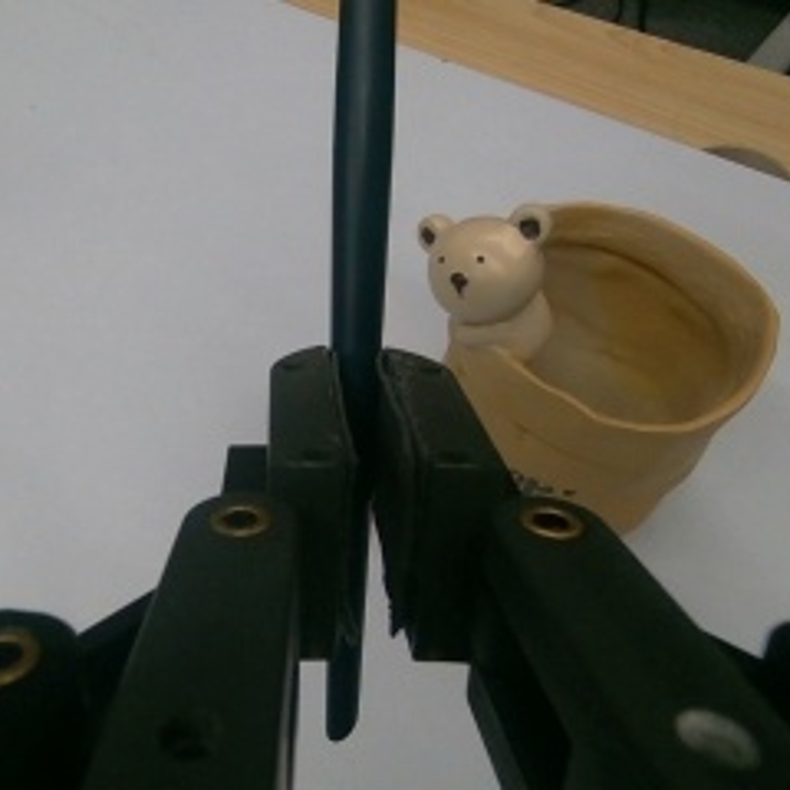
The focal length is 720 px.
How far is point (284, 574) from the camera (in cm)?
6.7
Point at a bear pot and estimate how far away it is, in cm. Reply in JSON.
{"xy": [613, 363], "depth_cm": 23.7}
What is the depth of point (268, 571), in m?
0.067
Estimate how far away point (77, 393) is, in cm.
28.6
